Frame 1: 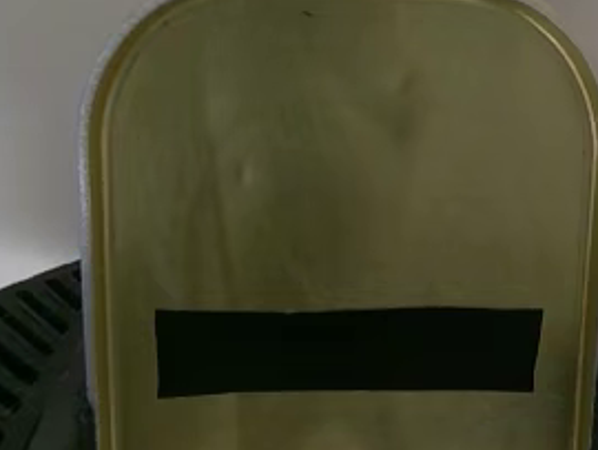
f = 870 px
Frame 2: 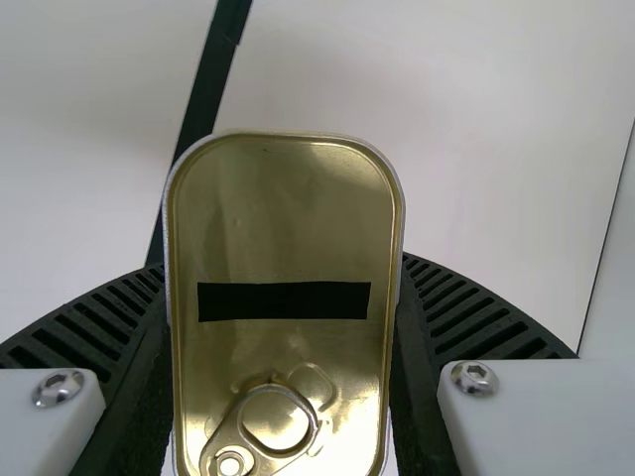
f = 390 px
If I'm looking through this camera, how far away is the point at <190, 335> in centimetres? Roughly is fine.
~9 centimeters.
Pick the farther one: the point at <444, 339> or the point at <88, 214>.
The point at <88, 214>.
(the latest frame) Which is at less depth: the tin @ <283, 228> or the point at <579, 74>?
The tin @ <283, 228>.
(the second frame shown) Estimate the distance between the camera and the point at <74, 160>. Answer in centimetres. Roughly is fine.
~22 centimeters.
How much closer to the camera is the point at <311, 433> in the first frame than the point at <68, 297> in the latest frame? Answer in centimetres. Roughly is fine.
13 centimeters.
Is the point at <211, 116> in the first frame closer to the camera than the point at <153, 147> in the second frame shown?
Yes.
